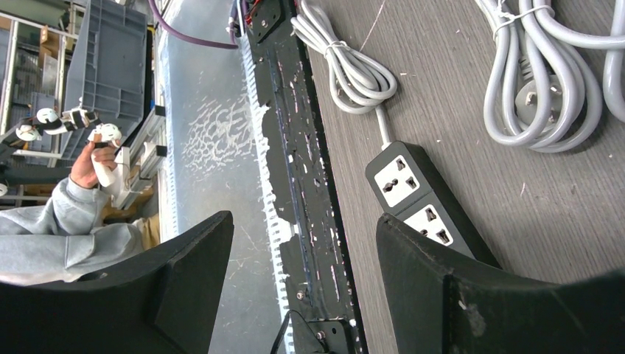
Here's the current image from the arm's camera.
<question>how far away is pixel (49, 75) from the camera in this shot</question>
<answer>roughly 138.6 in</answer>
<question>What's the depth of pixel (178, 217) in this frame?</question>
<answer>roughly 28.0 in</answer>
<question>Given pixel (545, 42) and pixel (419, 123), return the one closer to the camera.</question>
<answer>pixel (545, 42)</answer>
<question>Checking: how far is pixel (49, 75) from pixel (419, 123)?</question>
<answer>roughly 178.9 in</answer>
